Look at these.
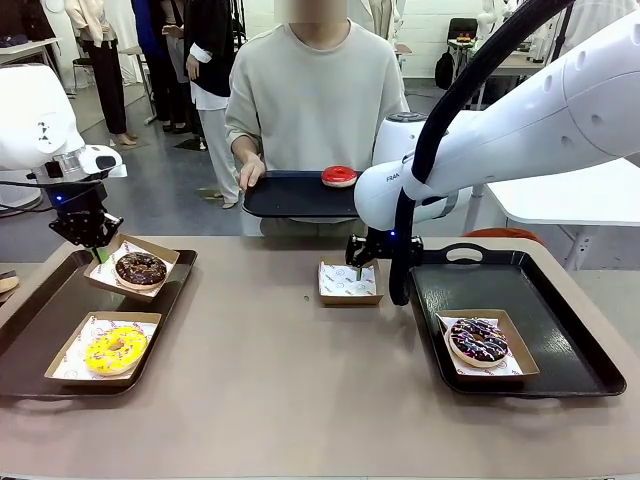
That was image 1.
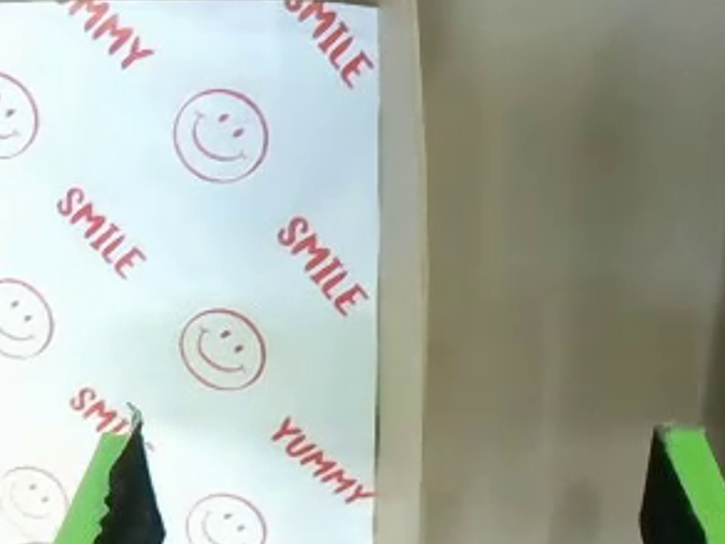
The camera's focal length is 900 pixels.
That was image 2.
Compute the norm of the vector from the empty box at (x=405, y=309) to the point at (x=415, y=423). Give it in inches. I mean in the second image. The segment joining the empty box at (x=405, y=309) and the point at (x=415, y=423) has a length of 0.9 inches.
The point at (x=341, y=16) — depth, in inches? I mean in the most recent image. Along the camera's viewing axis, the point at (x=341, y=16) is 5.9 inches out.
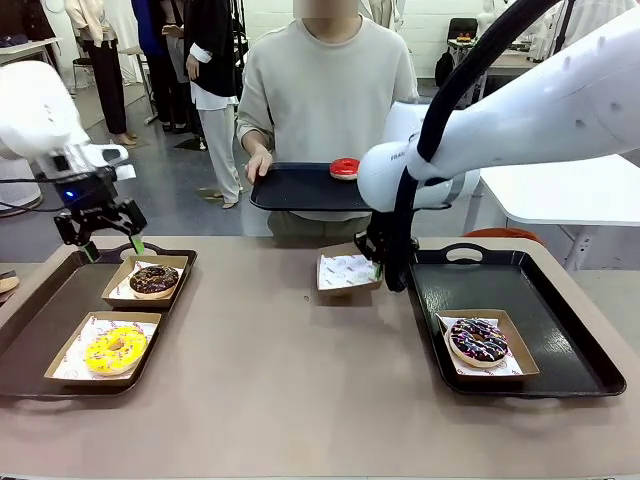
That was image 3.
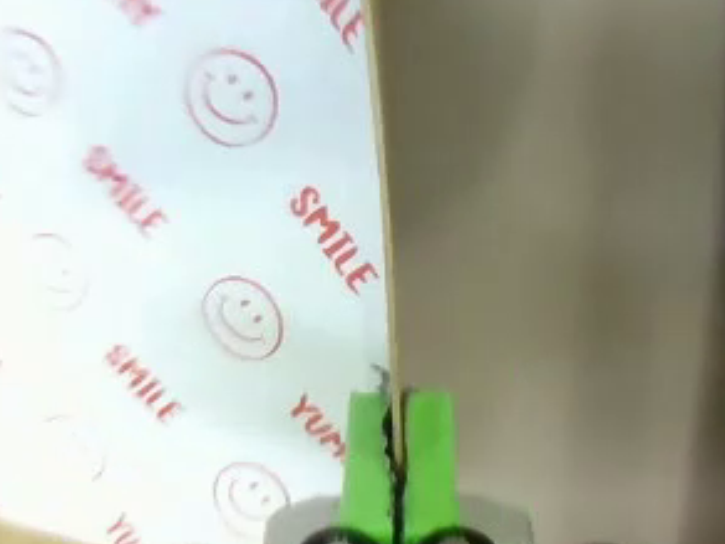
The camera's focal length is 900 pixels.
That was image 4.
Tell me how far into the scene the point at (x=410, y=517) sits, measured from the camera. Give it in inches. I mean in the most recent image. The depth of the point at (x=410, y=517) is 4.6 inches.
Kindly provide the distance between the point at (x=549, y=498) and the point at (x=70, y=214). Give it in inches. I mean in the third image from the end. The point at (x=549, y=498) and the point at (x=70, y=214) sit about 4.5 inches from each other.
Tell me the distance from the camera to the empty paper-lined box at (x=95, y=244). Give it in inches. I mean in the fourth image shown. Along the camera's viewing axis, the empty paper-lined box at (x=95, y=244) is 7.8 inches out.
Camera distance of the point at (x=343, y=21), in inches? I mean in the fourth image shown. In camera coordinates, the point at (x=343, y=21) has a depth of 6.5 inches.
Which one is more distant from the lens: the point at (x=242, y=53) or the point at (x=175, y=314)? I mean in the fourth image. Depth comparison of the point at (x=242, y=53) and the point at (x=175, y=314): the farther is the point at (x=175, y=314).
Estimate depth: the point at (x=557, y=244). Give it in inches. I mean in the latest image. The point at (x=557, y=244) is at a depth of 7.5 inches.
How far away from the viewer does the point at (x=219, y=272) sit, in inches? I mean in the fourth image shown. Seen from the camera, the point at (x=219, y=272) lies at a depth of 7.6 inches.
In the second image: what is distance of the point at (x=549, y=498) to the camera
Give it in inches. The distance between the lens and the point at (x=549, y=498) is 7.3 inches.
